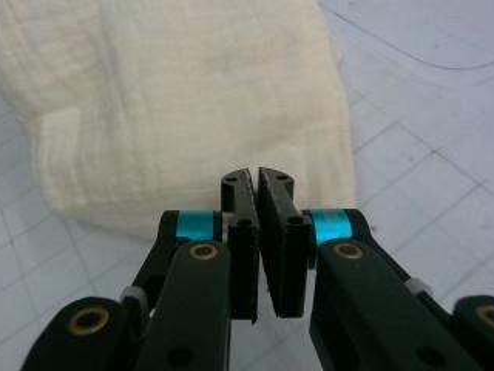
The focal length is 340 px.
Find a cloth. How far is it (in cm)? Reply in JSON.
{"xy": [167, 93], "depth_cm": 11.6}
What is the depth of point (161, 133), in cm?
11.4
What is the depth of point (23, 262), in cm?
14.2
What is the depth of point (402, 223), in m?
0.124
